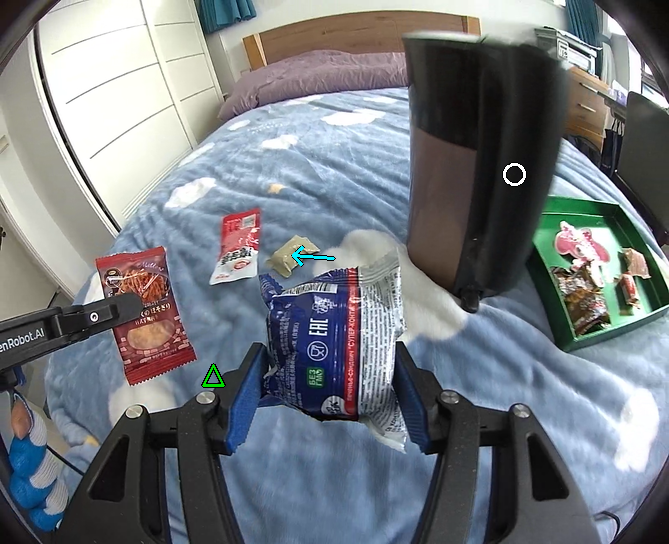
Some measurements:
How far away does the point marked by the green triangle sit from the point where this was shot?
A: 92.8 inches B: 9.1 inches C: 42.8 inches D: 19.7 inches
B

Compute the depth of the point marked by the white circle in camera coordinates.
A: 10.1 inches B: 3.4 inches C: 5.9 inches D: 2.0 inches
B

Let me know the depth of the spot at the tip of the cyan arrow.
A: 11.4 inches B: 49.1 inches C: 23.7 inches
A

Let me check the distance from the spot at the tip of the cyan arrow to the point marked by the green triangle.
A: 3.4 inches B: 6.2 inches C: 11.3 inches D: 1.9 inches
B

